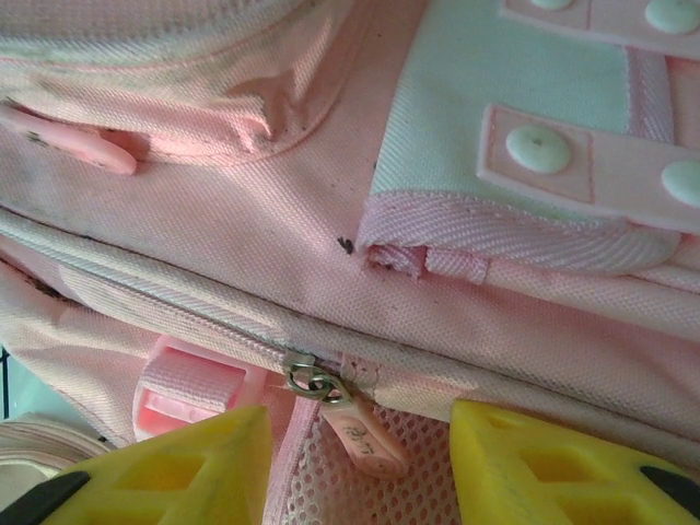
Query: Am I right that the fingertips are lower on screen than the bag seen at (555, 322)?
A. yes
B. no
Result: A.
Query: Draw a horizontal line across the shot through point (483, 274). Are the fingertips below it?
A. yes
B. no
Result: A.
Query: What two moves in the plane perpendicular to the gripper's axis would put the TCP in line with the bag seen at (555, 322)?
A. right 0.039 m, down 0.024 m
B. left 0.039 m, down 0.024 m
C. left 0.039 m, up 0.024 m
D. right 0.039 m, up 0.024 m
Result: D.
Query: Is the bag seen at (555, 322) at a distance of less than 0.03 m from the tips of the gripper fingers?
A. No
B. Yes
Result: A.
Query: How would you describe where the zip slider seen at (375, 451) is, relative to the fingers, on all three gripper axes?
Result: right 0.004 m, down 0.009 m, forward 0.001 m
